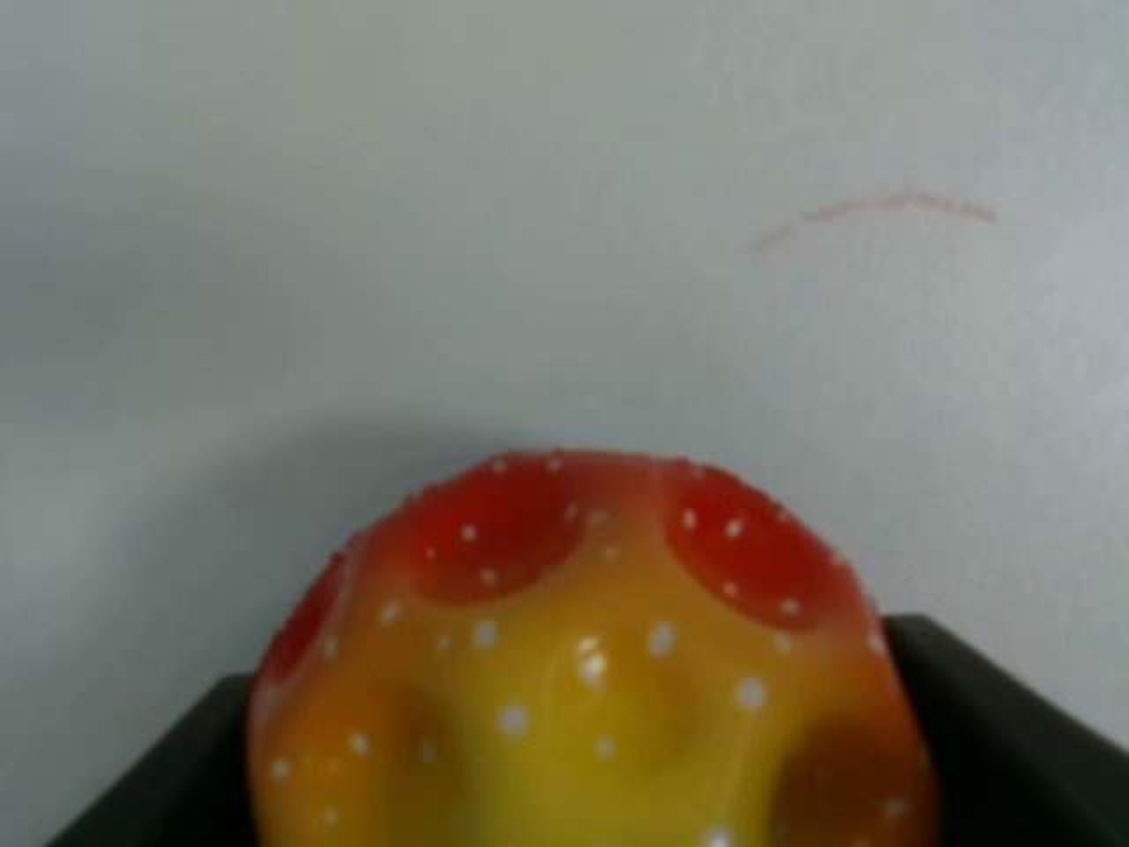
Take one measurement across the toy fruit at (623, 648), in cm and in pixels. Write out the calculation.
Real span ~ 5.3 cm
Edge pixels: (270, 648), (886, 648)
Span in pixels = 886 - 270 = 616 px
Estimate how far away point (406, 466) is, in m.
0.132
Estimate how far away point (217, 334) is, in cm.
13.0
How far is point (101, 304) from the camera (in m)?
0.129
